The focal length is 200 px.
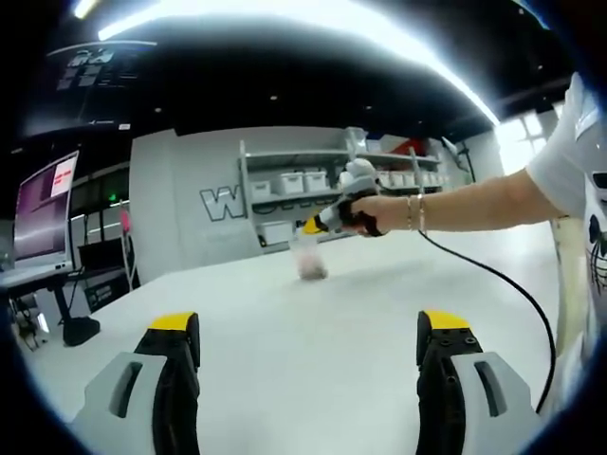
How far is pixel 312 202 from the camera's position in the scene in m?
3.223

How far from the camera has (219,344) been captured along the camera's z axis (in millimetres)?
202

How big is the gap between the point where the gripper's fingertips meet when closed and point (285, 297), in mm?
261

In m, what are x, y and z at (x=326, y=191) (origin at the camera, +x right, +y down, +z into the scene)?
(0.245, -0.481, 2.585)

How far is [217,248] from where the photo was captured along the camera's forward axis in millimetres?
1326

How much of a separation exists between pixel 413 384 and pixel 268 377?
121 mm

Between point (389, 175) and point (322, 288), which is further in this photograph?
point (389, 175)

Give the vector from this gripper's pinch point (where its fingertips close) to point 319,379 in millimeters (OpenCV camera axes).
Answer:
(12, 75, 8)

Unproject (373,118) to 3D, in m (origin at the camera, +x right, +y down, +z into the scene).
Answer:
(1.329, -2.237, 3.494)

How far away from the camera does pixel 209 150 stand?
271.3cm

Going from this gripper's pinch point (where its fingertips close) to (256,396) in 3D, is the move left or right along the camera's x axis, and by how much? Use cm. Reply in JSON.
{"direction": "left", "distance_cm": 3.8}

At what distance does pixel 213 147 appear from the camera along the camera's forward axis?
108.21 inches

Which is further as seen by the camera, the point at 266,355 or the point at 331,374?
the point at 266,355

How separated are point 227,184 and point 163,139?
1327 millimetres

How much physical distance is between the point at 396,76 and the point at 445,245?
10.599ft

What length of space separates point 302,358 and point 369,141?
3549mm

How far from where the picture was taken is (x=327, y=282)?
1.367ft

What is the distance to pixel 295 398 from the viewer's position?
111 mm

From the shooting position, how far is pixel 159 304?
35.8cm

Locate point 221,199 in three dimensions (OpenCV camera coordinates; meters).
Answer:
(-1.281, -0.434, 2.761)

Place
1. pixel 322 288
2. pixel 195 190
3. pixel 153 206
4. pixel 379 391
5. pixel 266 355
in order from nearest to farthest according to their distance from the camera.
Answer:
pixel 379 391
pixel 266 355
pixel 322 288
pixel 153 206
pixel 195 190

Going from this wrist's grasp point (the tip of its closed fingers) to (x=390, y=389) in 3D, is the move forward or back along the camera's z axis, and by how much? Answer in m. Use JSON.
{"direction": "back", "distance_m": 0.022}

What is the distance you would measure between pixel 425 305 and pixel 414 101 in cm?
421.6

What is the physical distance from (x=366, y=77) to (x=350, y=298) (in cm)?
329.1

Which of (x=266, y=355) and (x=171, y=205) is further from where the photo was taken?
(x=171, y=205)

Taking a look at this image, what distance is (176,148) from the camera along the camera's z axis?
2.464 m

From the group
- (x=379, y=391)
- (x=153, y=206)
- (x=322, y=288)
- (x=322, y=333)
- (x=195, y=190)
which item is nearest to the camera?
(x=379, y=391)
